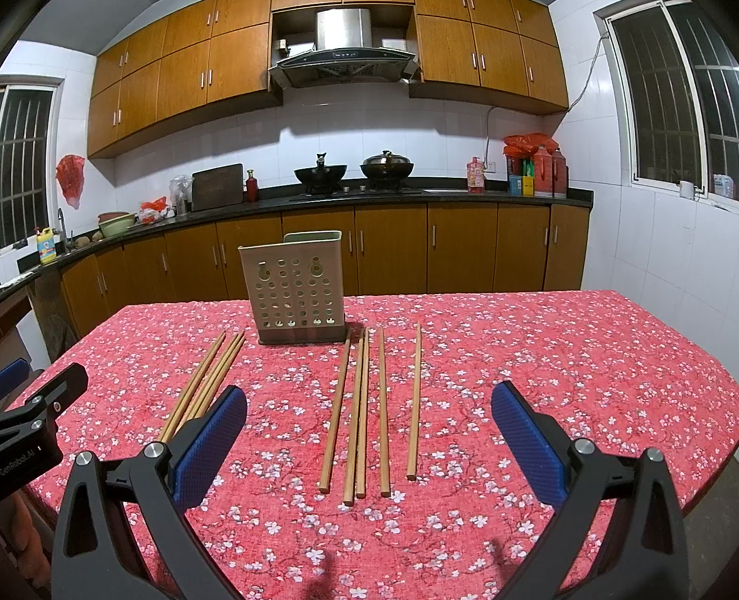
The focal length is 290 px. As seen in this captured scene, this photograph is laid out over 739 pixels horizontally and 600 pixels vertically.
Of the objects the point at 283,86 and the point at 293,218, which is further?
the point at 283,86

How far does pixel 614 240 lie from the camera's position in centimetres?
132.3

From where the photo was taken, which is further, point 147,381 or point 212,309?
point 212,309

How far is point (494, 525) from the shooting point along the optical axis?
0.497 feet

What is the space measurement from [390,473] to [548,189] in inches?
81.10

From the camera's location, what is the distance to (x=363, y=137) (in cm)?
181.2

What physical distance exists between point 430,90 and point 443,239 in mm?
1054

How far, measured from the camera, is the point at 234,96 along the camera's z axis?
1336 mm

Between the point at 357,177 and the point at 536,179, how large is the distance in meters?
1.243

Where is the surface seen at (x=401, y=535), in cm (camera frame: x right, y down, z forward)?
(2.2, 16.3, 15.5)

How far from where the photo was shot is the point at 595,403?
24.1cm

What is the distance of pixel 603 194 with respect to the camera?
1349 millimetres

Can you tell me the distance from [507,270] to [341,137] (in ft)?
4.577

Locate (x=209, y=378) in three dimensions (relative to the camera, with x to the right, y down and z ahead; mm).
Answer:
(-201, 99, 323)

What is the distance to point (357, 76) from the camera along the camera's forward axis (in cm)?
152.2

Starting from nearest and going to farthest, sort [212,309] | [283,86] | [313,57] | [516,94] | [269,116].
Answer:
[212,309], [313,57], [516,94], [283,86], [269,116]

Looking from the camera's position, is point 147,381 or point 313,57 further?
point 313,57

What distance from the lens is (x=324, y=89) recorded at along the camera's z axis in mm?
1663

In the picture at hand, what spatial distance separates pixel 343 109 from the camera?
173.0 cm

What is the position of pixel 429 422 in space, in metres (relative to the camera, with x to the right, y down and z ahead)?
(0.057, 0.117, 0.261)

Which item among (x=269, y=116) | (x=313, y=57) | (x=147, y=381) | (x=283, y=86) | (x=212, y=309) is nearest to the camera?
(x=147, y=381)

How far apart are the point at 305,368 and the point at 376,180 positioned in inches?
60.25

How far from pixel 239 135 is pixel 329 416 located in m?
2.151
